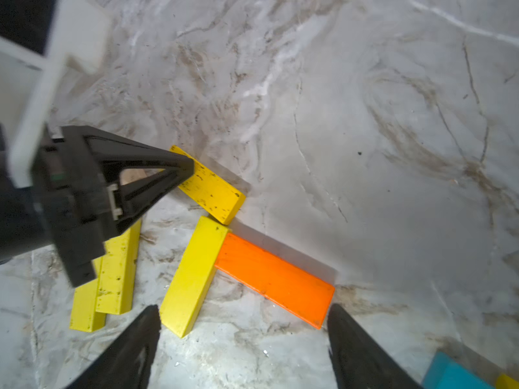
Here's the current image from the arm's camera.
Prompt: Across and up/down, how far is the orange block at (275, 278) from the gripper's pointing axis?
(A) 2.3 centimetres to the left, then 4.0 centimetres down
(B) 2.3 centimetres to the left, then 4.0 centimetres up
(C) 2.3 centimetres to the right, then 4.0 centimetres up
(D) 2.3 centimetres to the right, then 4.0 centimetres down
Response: (D) 2.3 centimetres to the right, then 4.0 centimetres down

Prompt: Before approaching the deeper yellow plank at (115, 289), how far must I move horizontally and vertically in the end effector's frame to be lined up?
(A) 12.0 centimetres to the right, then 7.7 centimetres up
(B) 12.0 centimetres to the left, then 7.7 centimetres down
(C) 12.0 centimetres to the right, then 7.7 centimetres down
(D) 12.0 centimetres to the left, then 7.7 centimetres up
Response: (B) 12.0 centimetres to the left, then 7.7 centimetres down

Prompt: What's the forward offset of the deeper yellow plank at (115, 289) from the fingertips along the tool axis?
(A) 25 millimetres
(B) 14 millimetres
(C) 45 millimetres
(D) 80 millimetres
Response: (D) 80 millimetres

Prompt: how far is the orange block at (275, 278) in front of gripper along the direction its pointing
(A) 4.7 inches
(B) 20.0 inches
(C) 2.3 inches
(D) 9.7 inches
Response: (C) 2.3 inches

